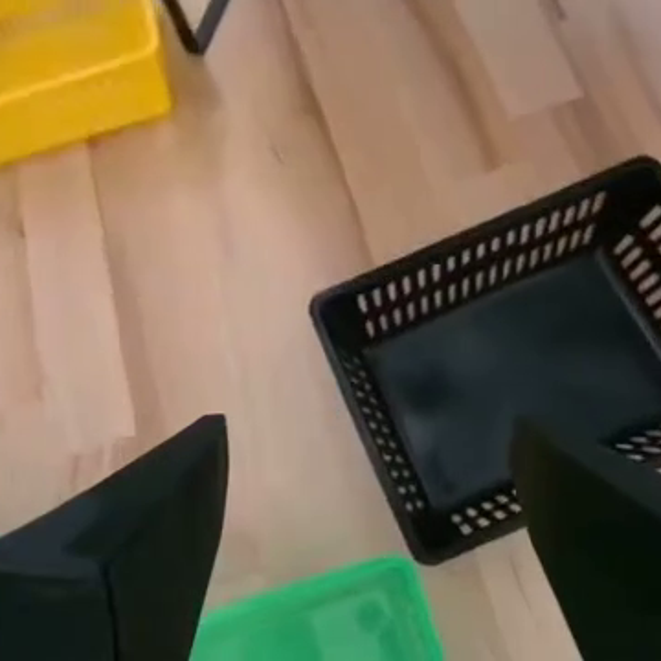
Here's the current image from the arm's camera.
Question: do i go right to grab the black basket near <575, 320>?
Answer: yes

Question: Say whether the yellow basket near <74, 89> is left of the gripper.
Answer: yes

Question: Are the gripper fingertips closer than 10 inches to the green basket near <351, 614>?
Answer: yes

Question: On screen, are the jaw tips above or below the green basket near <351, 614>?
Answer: above

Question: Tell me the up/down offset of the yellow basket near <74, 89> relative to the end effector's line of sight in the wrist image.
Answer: up: 3 inches

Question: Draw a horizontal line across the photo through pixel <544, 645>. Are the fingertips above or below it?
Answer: above

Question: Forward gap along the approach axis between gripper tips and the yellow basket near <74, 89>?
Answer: 9 inches

